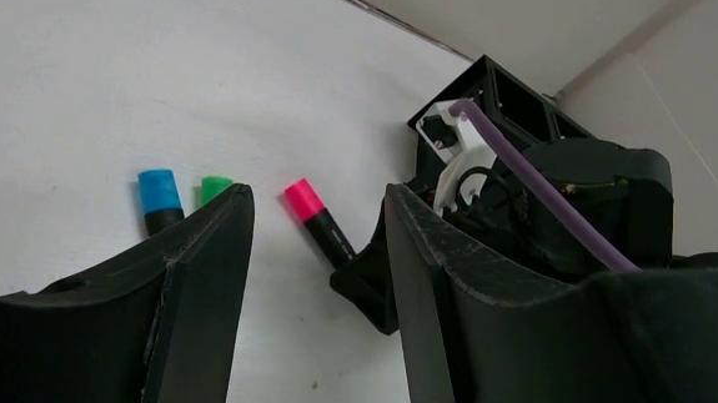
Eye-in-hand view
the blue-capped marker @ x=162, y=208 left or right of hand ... left
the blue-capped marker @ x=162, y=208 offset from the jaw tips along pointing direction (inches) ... 3.7
